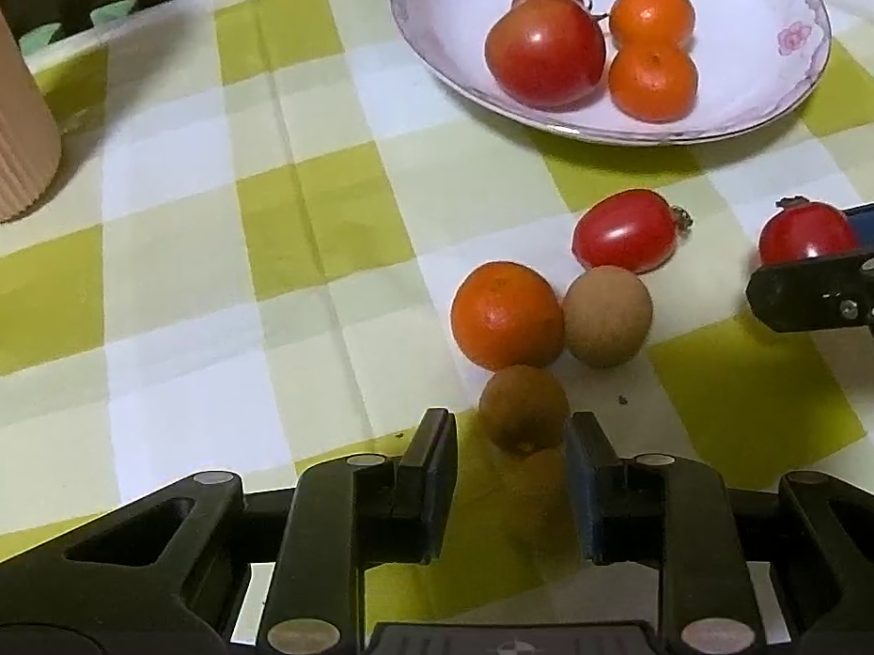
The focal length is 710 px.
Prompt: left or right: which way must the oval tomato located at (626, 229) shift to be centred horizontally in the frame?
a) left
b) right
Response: a)

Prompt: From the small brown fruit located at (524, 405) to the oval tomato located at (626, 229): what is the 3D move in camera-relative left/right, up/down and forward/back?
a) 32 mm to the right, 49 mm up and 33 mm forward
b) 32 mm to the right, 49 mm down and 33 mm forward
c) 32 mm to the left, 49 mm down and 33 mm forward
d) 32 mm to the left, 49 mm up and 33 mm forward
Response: a)

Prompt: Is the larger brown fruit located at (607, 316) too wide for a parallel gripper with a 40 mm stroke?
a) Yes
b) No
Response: b)

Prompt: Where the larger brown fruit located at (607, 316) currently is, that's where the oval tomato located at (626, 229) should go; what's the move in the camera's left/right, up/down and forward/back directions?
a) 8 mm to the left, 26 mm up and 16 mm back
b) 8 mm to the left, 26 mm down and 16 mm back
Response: b)

